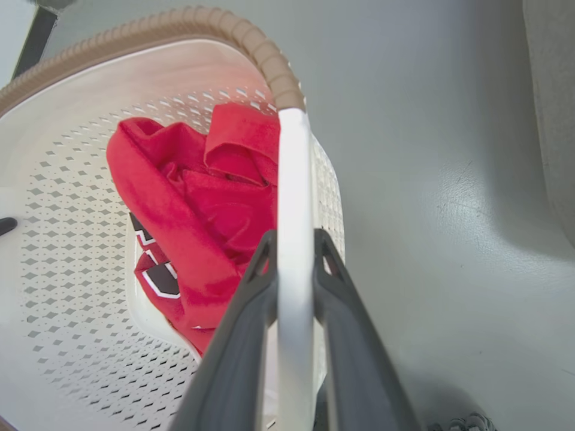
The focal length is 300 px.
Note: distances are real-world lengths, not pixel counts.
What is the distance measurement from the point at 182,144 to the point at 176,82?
3.9 centimetres

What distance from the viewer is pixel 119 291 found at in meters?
0.301

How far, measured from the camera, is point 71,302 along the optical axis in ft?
0.892

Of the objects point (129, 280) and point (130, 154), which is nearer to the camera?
point (130, 154)

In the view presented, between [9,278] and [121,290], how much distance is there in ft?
0.307

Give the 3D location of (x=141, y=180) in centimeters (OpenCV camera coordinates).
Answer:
(-9.1, -2.2, 18.2)

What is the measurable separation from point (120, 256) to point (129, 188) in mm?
156

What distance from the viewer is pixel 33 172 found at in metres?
0.243

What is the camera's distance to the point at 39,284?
0.834 ft

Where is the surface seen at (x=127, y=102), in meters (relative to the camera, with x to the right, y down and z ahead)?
(-0.110, -0.078, 0.199)

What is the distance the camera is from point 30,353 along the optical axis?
0.752 feet

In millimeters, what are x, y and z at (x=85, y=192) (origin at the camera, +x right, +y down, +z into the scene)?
(-195, -22, 279)

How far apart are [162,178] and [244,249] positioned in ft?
0.225

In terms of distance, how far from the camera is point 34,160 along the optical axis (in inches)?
9.35

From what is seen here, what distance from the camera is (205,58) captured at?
14.7cm

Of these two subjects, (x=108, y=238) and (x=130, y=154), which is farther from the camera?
(x=108, y=238)

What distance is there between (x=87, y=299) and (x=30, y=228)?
83mm

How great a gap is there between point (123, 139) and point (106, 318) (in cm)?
19.5

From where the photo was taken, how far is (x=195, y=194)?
7.21 inches

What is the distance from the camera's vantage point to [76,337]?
26.0cm

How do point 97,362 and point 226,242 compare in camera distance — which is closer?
point 226,242
